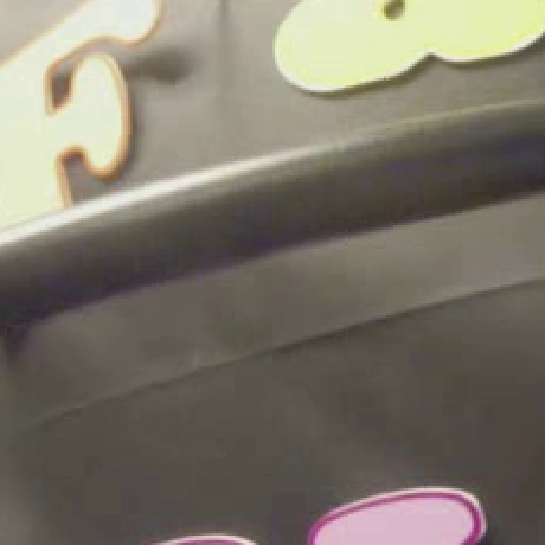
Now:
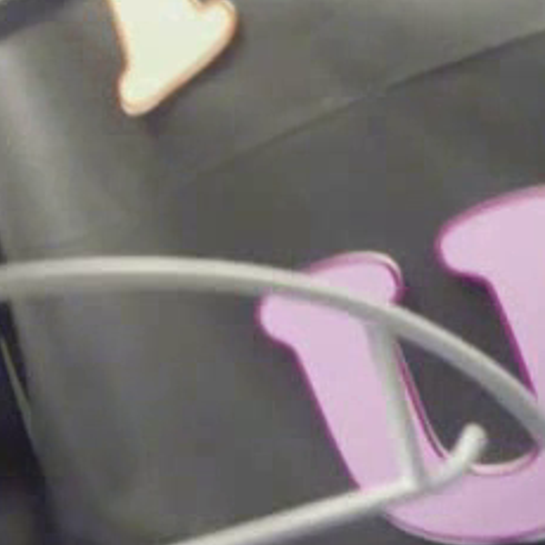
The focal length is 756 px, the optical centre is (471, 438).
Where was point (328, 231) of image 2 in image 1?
[192, 498]
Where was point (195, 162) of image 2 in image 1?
[52, 399]
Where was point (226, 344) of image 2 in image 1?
out of view
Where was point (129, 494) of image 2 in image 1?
out of view
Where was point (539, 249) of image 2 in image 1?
out of view
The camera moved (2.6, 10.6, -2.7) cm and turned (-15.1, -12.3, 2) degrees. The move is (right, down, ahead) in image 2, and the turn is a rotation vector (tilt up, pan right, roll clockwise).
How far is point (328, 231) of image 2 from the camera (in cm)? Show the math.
Match in image 1: (192, 498)
Lens distortion: too large to triangulate
Depth by eye: about 59.3 cm
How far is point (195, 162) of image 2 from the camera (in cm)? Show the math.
Match in image 1: (52, 399)
Lens distortion: too large to triangulate
Depth by eye: about 61.2 cm
